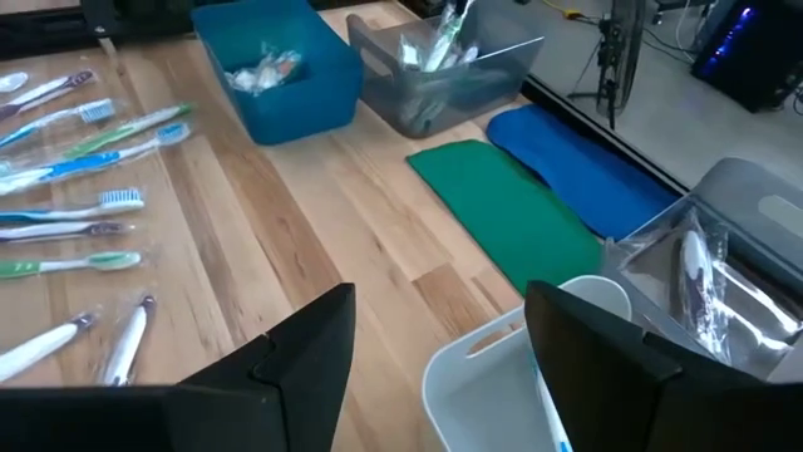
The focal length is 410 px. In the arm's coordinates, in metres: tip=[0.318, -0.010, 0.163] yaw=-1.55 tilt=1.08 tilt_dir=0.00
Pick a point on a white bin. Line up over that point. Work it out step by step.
White bin: pixel (489, 407)
Where the gripper would land: (425, 405)
Gap right in the image ≈ 0.047 m
Gap up in the image ≈ 0.024 m
Image right, in the arm's axes = (cos(yaw), sin(yaw)) = (cos(-1.55), sin(-1.55)) = (0.021, -1.000)
Image up, in the arm's axes = (-sin(yaw), cos(yaw)) = (1.000, 0.021)
Move = gap right * image right + gap up * image up = 0.047 * (0.021, -1.000) + 0.024 * (1.000, 0.021) = (0.025, -0.046) m
New position = tip + move = (0.318, -0.010) + (0.025, -0.046) = (0.343, -0.056) m
Distance to move = sqrt(0.025^2 + (-0.046)^2) = 0.052 m
Lined up before the move (within 0.02 m)? 0.052 >= 0.02, so no
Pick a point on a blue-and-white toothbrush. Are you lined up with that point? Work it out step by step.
Blue-and-white toothbrush: pixel (15, 182)
Where the gripper would land: (425, 405)
Gap right in the image ≈ -0.327 m
Gap up in the image ≈ 0.182 m
Image right, in the arm's axes = (cos(yaw), sin(yaw)) = (cos(-1.55), sin(-1.55)) = (0.021, -1.000)
Image up, in the arm's axes = (-sin(yaw), cos(yaw)) = (1.000, 0.021)
Move = gap right * image right + gap up * image up = -0.327 * (0.021, -1.000) + 0.182 * (1.000, 0.021) = (0.175, 0.331) m
New position = tip + move = (0.318, -0.010) + (0.175, 0.331) = (0.493, 0.321) m
Distance to move = sqrt(0.175^2 + 0.331^2) = 0.374 m
Lined up (within 0.02 m)? 0.374 >= 0.02, so no
